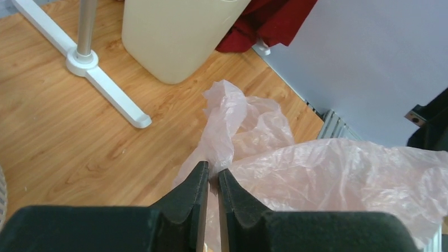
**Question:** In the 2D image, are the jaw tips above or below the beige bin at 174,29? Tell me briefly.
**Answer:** The jaw tips appear below the beige bin at 174,29 in the 2D image.

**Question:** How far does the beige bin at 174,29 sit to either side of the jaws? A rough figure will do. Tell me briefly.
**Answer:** I'd say 3 inches to the left.

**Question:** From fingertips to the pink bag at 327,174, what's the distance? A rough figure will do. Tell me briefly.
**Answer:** I estimate 4 inches.

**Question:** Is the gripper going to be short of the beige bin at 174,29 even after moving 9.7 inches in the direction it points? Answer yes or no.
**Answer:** yes

